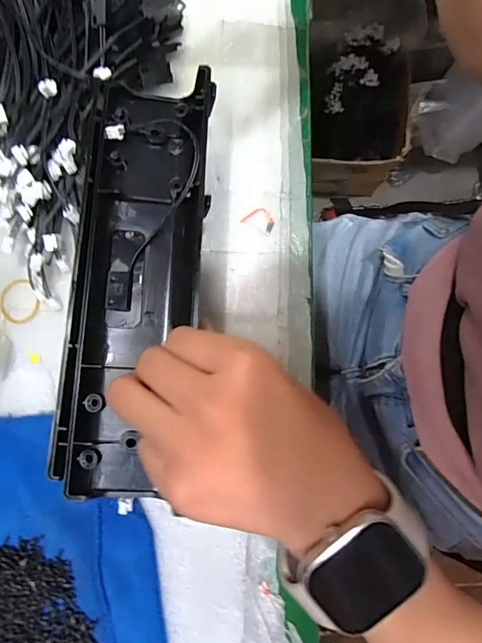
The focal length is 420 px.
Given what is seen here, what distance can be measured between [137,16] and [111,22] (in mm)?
21

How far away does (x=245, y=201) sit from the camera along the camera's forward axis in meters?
0.295

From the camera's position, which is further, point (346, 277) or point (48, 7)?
point (346, 277)

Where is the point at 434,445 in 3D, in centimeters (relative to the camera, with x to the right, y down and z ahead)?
(15.9, 10.2, 37.9)

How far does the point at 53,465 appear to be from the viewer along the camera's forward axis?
236 mm

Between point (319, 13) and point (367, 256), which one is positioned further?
point (319, 13)

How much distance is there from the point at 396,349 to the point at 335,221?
7.70 inches

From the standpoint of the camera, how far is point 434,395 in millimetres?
381

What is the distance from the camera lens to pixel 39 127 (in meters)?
0.255

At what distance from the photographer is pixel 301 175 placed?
30.4 cm

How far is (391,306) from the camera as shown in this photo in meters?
0.427

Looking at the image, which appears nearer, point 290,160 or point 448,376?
point 290,160

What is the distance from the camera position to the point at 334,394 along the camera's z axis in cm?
51.5

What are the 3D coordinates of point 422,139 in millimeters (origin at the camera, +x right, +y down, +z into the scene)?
(438, -449, 1062)

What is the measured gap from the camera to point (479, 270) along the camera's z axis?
0.290 m

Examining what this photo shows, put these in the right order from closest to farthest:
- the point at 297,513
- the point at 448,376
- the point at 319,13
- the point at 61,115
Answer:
the point at 297,513
the point at 61,115
the point at 448,376
the point at 319,13

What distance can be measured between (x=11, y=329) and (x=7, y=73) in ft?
0.554

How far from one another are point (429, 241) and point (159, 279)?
293 millimetres

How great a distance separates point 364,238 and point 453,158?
730mm

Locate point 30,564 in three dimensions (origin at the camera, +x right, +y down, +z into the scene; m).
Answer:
(-0.129, 0.147, 0.257)

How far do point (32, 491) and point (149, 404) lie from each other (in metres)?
0.146

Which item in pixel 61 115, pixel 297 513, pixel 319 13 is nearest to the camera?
pixel 297 513

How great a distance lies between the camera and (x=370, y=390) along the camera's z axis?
1.370 feet
